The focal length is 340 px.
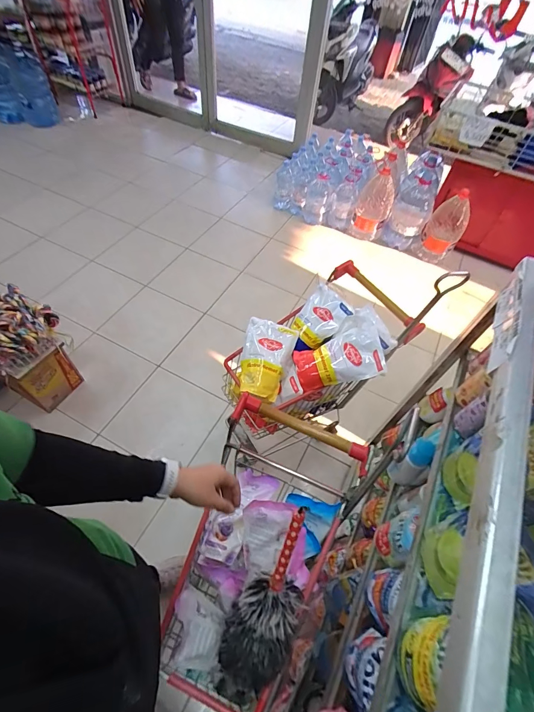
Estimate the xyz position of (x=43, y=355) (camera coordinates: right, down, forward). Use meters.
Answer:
(-0.877, -0.001, 1.335)

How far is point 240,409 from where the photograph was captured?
0.82 metres

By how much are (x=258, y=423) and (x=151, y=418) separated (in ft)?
2.66

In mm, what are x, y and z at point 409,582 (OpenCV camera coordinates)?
(214, 340, 511)

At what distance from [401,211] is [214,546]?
2.38 meters

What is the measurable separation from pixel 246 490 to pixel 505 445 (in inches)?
23.66

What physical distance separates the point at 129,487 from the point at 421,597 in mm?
470

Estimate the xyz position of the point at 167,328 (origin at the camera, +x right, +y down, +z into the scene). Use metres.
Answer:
(-0.555, -0.153, 1.891)

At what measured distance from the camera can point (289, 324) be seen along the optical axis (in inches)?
43.27

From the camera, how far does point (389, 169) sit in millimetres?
2229

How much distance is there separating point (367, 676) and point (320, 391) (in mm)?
660

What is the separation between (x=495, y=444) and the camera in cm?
39.6

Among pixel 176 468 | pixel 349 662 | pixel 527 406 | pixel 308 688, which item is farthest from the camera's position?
pixel 308 688

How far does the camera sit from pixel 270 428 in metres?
1.12

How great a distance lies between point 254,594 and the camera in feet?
1.96

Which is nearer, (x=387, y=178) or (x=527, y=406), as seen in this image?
(x=527, y=406)

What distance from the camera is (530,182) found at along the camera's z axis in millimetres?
2019

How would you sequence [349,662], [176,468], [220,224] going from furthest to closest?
1. [220,224]
2. [349,662]
3. [176,468]

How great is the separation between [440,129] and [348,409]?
182.5 centimetres

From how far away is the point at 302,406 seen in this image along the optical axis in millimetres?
1067

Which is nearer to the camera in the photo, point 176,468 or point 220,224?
point 176,468

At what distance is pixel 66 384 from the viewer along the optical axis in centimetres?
153.8
